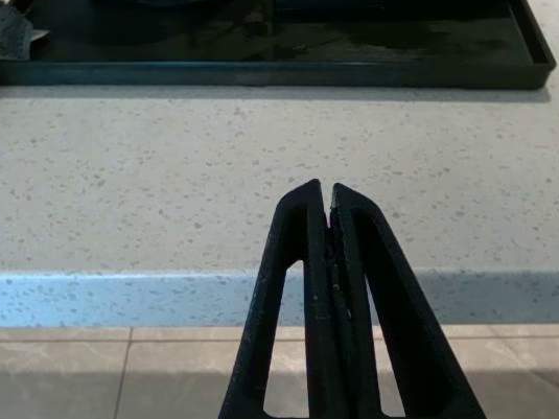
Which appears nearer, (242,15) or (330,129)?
(330,129)

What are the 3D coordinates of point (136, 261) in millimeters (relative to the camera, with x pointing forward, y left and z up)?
(325, 68, -25)

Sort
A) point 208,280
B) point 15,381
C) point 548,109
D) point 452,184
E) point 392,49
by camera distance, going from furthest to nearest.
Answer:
point 15,381 > point 392,49 > point 548,109 > point 452,184 > point 208,280

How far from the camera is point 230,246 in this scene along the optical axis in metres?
0.332

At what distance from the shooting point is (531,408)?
1291mm

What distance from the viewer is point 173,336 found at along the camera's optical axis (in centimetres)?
147.2

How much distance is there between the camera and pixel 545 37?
46.4cm

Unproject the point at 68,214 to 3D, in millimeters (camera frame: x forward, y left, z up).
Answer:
(351, 109, -3)

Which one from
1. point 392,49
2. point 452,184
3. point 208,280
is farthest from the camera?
point 392,49

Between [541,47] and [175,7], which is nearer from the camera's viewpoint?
[541,47]

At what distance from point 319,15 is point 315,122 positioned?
122 mm

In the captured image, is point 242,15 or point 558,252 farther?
point 242,15

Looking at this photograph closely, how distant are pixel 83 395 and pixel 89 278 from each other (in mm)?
1151

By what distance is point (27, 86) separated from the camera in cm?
43.8

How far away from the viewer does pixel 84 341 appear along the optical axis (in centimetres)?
145.8

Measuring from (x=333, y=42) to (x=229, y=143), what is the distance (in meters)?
0.121

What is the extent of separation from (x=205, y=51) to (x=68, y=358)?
114.3 cm

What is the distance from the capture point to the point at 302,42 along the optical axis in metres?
0.463

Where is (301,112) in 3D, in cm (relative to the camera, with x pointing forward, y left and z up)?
(41.1, -1.4, 5.8)

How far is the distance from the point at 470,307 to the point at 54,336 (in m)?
1.315

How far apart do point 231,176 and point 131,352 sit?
1164mm

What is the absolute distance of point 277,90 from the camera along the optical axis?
428 millimetres

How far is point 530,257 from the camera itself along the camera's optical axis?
0.319 meters
